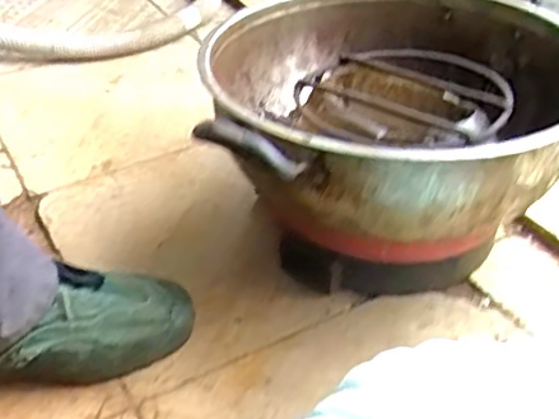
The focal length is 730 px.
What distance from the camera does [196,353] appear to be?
59.0cm

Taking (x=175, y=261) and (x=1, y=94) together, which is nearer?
(x=175, y=261)

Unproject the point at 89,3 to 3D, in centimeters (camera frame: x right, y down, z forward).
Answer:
(-29.4, -32.0, 114.0)

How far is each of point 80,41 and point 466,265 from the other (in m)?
0.629

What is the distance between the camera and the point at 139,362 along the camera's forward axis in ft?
1.869

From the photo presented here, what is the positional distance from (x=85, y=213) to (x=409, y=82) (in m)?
0.352

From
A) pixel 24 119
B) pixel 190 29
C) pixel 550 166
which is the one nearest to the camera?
pixel 550 166

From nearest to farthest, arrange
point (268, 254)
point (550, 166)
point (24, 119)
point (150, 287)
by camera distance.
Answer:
point (550, 166)
point (150, 287)
point (268, 254)
point (24, 119)

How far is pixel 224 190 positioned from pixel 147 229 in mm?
87

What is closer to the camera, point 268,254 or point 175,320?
point 175,320

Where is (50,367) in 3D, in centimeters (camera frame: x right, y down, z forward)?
(-16.9, 11.6, 55.1)

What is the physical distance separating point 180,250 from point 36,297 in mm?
184

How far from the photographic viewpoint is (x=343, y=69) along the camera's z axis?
680mm

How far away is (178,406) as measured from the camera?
551mm

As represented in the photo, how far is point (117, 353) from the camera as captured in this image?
0.556m

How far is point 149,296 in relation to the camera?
0.569 meters

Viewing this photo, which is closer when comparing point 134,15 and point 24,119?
point 24,119

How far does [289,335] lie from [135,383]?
0.126m

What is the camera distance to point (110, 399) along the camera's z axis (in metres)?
0.557

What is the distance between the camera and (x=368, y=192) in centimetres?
50.4

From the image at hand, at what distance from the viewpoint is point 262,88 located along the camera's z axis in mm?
714

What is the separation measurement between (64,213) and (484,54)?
451 millimetres

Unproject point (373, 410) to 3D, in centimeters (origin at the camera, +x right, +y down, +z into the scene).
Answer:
(5.5, 11.7, 42.7)
